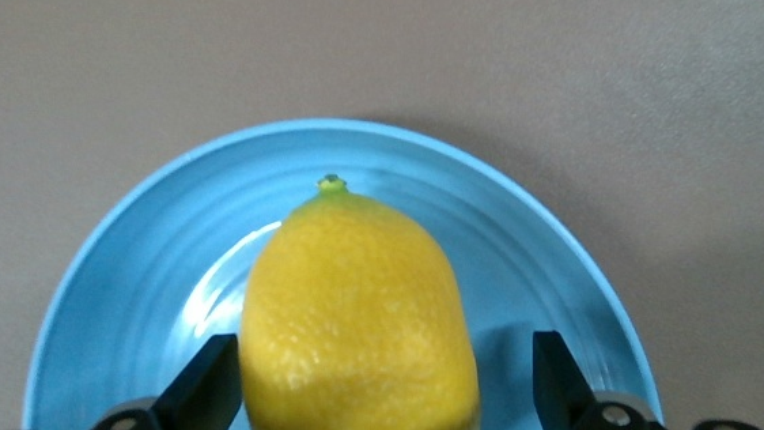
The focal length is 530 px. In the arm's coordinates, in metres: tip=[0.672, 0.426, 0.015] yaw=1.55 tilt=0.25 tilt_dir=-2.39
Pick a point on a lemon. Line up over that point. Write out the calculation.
Lemon: pixel (359, 380)
Going straight down, the gripper lands at: (387, 342)
Offset right in the picture ≈ 0.007 m (measured in the arm's xy plane; from this camera angle, the point appears left of the landing spot)
Offset up in the picture ≈ 0.007 m (measured in the arm's xy plane; from this camera angle, the point appears below the landing spot)
Picture right, in the arm's axes = (cos(yaw), sin(yaw)) = (cos(1.55), sin(1.55)) = (0.021, 1.000)
Picture up, in the arm's axes = (-sin(yaw), cos(yaw)) = (-1.000, 0.021)
Move = offset right × picture right + offset up × picture up = 0.007 × (0.021, 1.000) + 0.007 × (-1.000, 0.021) = (-0.007, 0.007) m
Goal = tip + move = (0.672, 0.426) + (-0.007, 0.007) = (0.665, 0.433) m
Distance to move = √((-0.007)² + 0.007²) = 0.010 m
Lined up already (within 0.02 m)? 0.010 < 0.02, so yes
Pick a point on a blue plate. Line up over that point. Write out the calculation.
Blue plate: pixel (154, 283)
Going straight down, the gripper lands at: (387, 342)
Offset right in the picture ≈ -0.075 m
Offset up in the picture ≈ 0.018 m
Picture right, in the arm's axes = (cos(yaw), sin(yaw)) = (cos(1.55), sin(1.55)) = (0.021, 1.000)
Picture up, in the arm's axes = (-sin(yaw), cos(yaw)) = (-1.000, 0.021)
Move = offset right × picture right + offset up × picture up = -0.075 × (0.021, 1.000) + 0.018 × (-1.000, 0.021) = (-0.020, -0.075) m
Goal = tip + move = (0.672, 0.426) + (-0.020, -0.075) = (0.652, 0.351) m
Distance to move = √((-0.020)² + (-0.075)²) = 0.078 m
Lined up already (within 0.02 m)? 0.078 ≥ 0.02, so no
